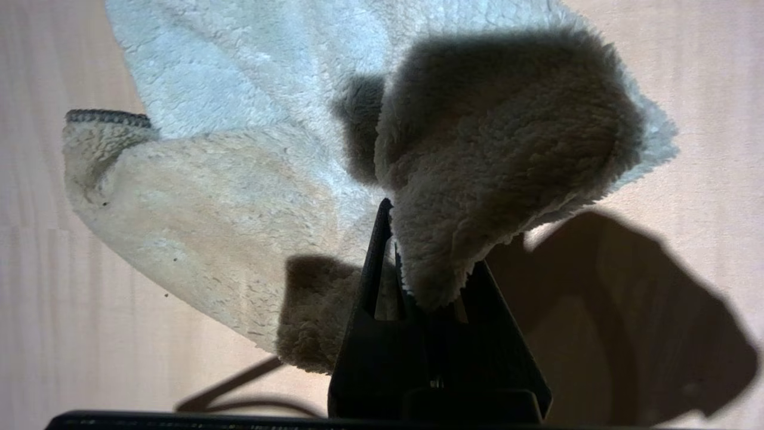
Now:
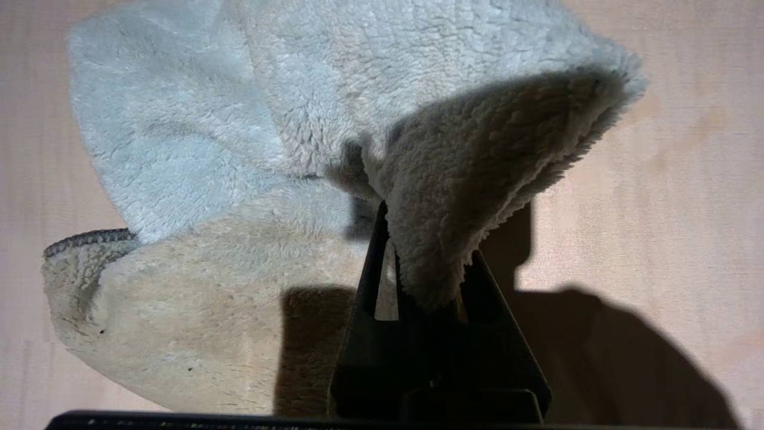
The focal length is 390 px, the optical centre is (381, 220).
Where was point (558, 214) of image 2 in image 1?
[670, 101]
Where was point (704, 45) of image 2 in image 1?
out of view
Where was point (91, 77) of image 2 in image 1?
out of view
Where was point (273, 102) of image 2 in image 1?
out of view
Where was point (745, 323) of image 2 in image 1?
out of view
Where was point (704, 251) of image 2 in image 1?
out of view
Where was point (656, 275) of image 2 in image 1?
out of view
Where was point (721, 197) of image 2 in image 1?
out of view
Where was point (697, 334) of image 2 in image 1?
out of view
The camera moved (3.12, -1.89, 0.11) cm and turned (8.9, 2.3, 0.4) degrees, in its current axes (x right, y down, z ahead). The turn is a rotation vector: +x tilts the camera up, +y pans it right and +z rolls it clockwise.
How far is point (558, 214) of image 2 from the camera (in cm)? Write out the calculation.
In image 1: (670, 101)
Lens distortion: small
With the camera's turn undone = (670, 101) rotated by (-8.9, -2.3, -0.4) degrees = (637, 165)
Parallax in x = 637 - 558 = 79 px
Pixels from centre = 637 - 381 = 256 px
Depth = (focal length × move right - pixels from centre × move ahead) / parallax = (390 × 3.12 - 256 × 0.11) / 79 = (1216.8 - 28.16) / 79 = 1188.64 / 79 = 15.0 cm
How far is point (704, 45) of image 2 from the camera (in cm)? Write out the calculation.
In image 1: out of view, so can't triangulate
Estimated depth ≈ 13.9 cm
